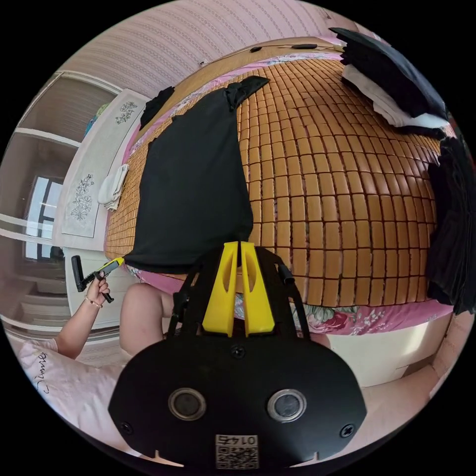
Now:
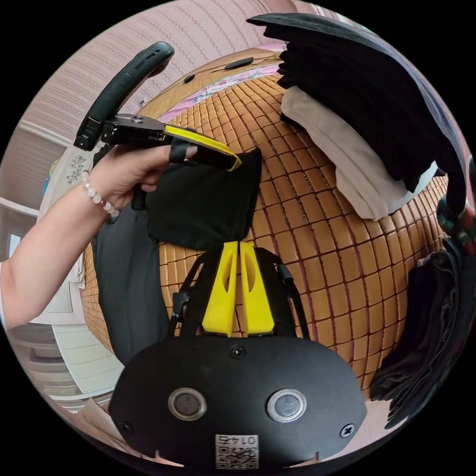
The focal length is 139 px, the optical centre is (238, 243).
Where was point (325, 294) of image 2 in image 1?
[376, 156]
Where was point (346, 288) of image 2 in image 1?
[388, 157]
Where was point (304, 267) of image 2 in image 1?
[360, 139]
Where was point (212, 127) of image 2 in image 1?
[290, 77]
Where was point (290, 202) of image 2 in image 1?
[348, 113]
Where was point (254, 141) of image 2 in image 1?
[323, 87]
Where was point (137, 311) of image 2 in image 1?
[200, 178]
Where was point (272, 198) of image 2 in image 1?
[337, 110]
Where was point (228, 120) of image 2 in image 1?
[303, 76]
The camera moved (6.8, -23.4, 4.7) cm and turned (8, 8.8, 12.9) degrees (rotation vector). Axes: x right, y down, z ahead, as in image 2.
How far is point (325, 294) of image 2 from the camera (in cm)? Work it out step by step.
Same point in image 1: (376, 156)
Lens distortion: too large to triangulate
Depth by eye ≈ 14.3 cm
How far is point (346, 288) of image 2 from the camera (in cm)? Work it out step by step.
Same point in image 1: (388, 157)
Lens distortion: too large to triangulate
Depth by eye ≈ 13.4 cm
